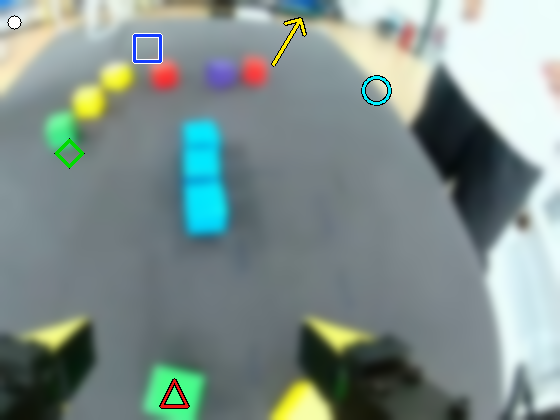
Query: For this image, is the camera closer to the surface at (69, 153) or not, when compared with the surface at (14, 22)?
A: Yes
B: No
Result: A
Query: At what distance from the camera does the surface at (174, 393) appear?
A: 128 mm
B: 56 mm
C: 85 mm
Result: A
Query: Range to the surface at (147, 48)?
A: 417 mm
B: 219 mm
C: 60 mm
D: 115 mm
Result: A
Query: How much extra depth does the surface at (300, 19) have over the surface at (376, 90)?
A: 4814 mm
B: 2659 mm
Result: B
